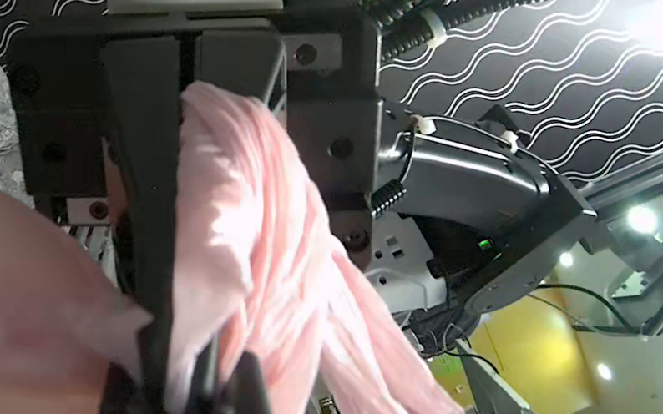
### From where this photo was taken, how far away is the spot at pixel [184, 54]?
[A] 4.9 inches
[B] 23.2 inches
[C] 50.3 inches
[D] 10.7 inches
A

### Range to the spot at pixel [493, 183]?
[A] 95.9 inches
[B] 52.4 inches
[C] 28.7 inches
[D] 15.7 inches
D

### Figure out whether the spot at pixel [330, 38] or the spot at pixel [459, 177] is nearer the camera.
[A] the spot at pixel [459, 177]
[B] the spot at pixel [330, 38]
B

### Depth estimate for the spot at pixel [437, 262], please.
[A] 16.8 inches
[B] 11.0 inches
A

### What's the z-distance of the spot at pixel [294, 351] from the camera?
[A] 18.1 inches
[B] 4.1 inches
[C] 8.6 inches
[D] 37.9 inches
B

